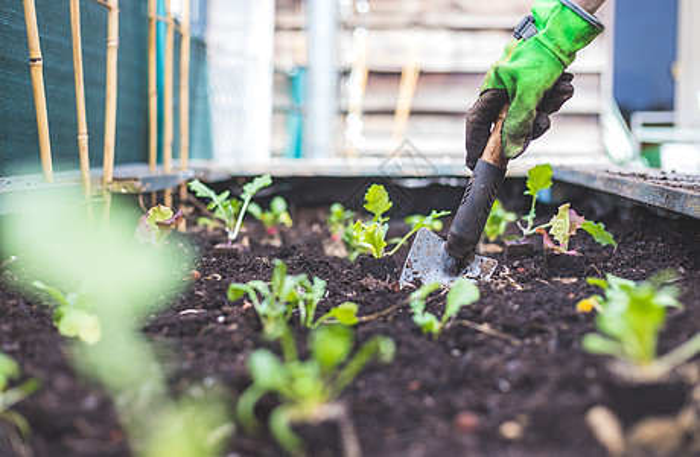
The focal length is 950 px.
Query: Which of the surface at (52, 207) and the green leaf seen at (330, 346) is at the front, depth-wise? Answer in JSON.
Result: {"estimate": "green leaf seen at (330, 346)"}
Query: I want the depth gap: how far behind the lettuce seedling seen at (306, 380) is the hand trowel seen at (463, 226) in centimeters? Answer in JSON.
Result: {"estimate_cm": 32.4}
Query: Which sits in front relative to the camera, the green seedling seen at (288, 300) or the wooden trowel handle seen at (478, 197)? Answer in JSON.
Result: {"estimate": "green seedling"}
